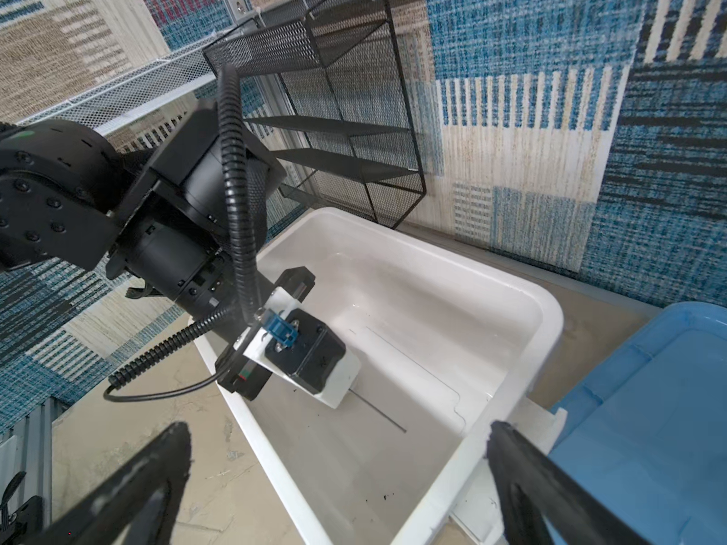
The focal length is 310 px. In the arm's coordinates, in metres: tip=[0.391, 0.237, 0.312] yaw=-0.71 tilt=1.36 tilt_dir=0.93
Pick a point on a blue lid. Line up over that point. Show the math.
Blue lid: pixel (673, 426)
Going straight down, the gripper lands: below the image
Gap right in the image ≈ 0.245 m
Gap up in the image ≈ 0.089 m
Image right, in the arm's axes = (cos(yaw), sin(yaw)) = (cos(-0.71), sin(-0.71)) = (0.758, -0.652)
Image up, in the arm's axes = (-sin(yaw), cos(yaw)) = (0.652, 0.758)
Move = gap right × image right + gap up × image up = 0.245 × (0.758, -0.652) + 0.089 × (0.652, 0.758) = (0.244, -0.092) m
New position = tip + move = (0.391, 0.237) + (0.244, -0.092) = (0.635, 0.145) m
Length of the move = √(0.244² + (-0.092)²) = 0.261 m
Lined up before moving (within 0.02 m)? 0.261 ≥ 0.02, so no
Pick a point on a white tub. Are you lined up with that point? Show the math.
White tub: pixel (451, 330)
Going straight down, the gripper lands: below the image
Gap right in the image ≈ 0.074 m
Gap up in the image ≈ 0.189 m
Image right, in the arm's axes = (cos(yaw), sin(yaw)) = (cos(-0.71), sin(-0.71)) = (0.758, -0.652)
Image up, in the arm's axes = (-sin(yaw), cos(yaw)) = (0.652, 0.758)
Move = gap right × image right + gap up × image up = 0.074 × (0.758, -0.652) + 0.189 × (0.652, 0.758) = (0.179, 0.095) m
New position = tip + move = (0.391, 0.237) + (0.179, 0.095) = (0.570, 0.332) m
Length of the move = √(0.179² + 0.095²) = 0.203 m
Lined up (within 0.02 m)? 0.203 ≥ 0.02, so no
